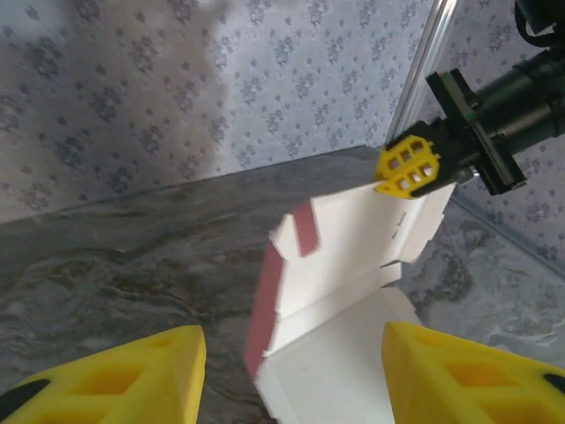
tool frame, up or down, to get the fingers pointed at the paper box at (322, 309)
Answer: Down
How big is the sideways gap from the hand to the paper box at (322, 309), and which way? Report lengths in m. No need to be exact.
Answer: Right: 0.03 meters
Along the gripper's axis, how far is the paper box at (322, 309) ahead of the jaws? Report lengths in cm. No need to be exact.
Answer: 22 centimeters
